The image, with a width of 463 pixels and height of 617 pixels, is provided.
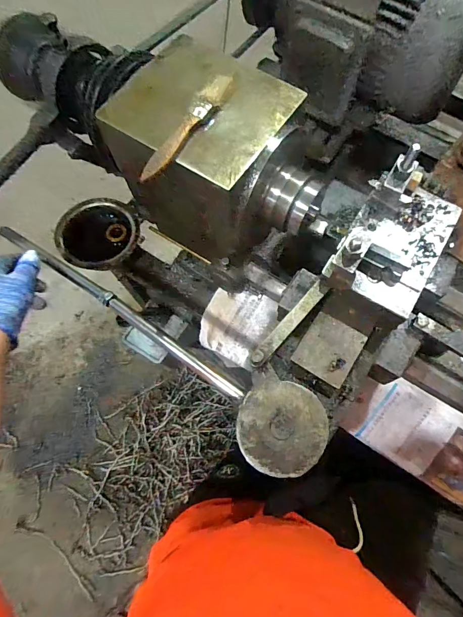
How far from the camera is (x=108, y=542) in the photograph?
3.778ft

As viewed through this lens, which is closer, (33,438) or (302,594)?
(302,594)

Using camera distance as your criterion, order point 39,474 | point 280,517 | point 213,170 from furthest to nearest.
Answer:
point 39,474
point 280,517
point 213,170

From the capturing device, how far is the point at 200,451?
1158mm

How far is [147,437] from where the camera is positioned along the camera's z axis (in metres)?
1.234

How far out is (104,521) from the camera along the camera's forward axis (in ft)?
3.853

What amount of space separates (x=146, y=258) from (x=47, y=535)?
3.411 ft

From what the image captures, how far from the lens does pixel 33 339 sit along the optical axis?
53.63 inches

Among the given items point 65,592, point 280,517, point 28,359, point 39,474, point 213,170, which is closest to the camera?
point 213,170

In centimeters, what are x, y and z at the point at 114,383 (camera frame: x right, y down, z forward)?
(-40.5, 26.7, 132.5)

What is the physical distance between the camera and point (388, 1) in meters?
0.480

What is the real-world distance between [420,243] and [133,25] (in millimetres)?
2112

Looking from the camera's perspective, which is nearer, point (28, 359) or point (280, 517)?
point (280, 517)

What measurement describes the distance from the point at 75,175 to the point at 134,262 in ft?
2.317

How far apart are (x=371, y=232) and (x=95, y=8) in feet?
6.556

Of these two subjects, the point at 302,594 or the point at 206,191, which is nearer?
the point at 302,594

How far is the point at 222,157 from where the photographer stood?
0.365 metres

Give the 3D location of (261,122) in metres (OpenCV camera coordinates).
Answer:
(0.033, -0.195, 0.378)

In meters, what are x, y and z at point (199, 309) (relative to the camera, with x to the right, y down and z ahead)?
(-0.054, 0.002, 0.656)

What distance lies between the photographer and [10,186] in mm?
1008

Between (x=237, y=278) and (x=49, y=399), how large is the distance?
1.062m

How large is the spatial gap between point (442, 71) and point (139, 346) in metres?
0.653

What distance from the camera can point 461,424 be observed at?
50.3 centimetres
